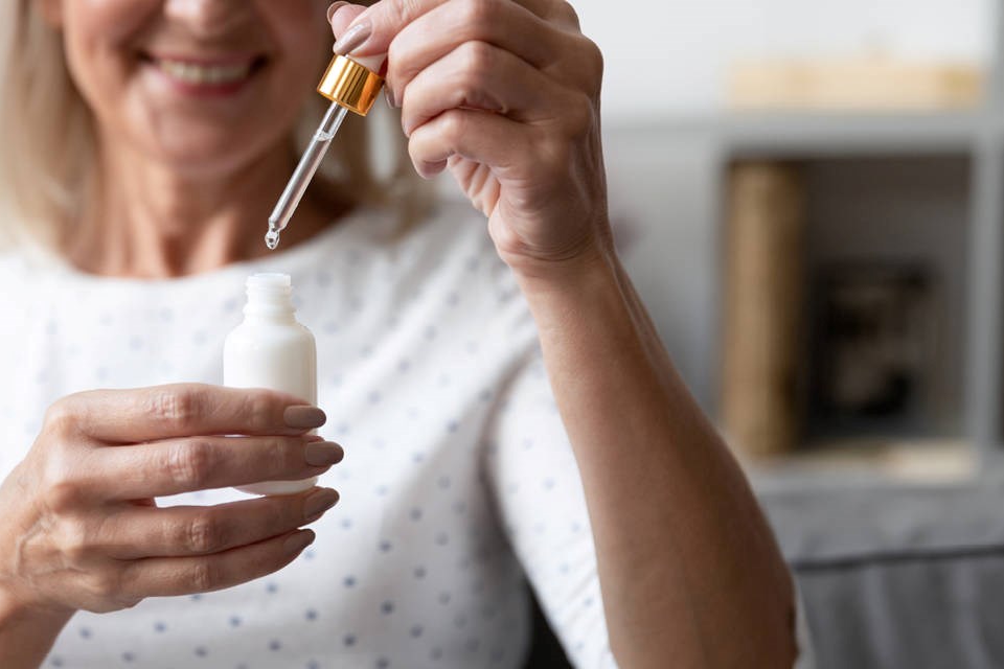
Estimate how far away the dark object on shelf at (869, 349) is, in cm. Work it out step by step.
Opposite edges: (867, 258), (867, 436)
Physical size ≈ 27.6 cm
Size in pixels = 436 - 258 = 178 px
Focal length ≈ 1570 px
Distance from the camera = focal length * physical size / size in pixels = 1570 * 27.6 / 178 = 243.4 cm
